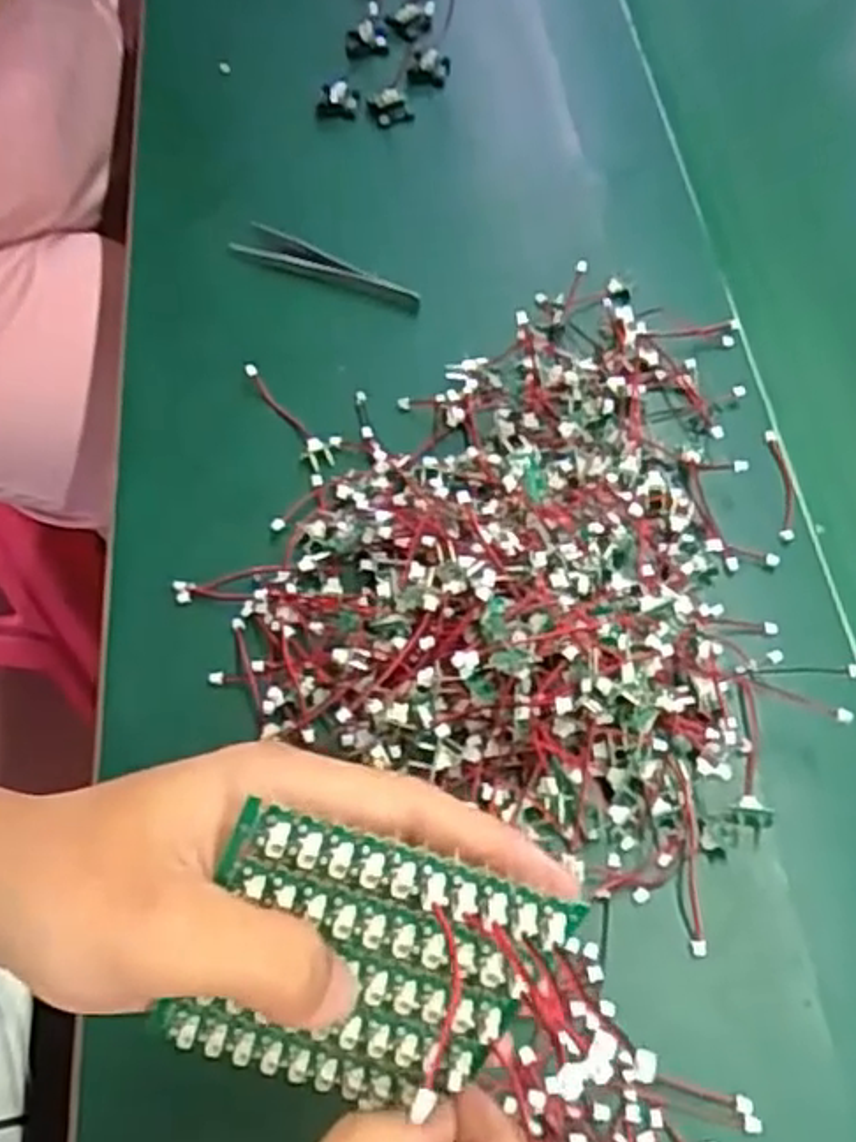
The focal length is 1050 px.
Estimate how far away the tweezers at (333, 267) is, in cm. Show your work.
Edge pixels: (231, 242), (420, 304)
Actual size across the view: about 9.9 cm
Size in pixels = sqrt((420 - 231)^2 + (304 - 242)^2) = 199 px
Distance = focal length * actual size / size in pixels = 1050 * 9.9 / 199 = 52.2 cm
